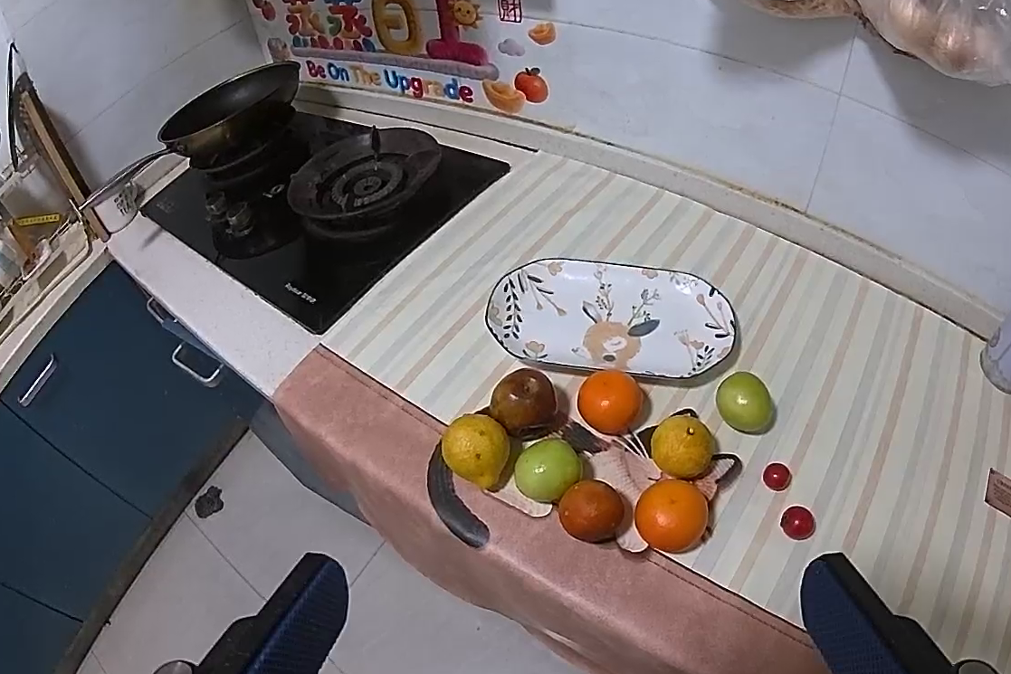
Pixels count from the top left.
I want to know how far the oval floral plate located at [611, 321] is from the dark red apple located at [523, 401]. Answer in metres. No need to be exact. 0.17 metres
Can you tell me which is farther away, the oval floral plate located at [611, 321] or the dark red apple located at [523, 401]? the oval floral plate
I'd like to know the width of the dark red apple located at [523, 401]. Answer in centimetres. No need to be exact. 6 centimetres
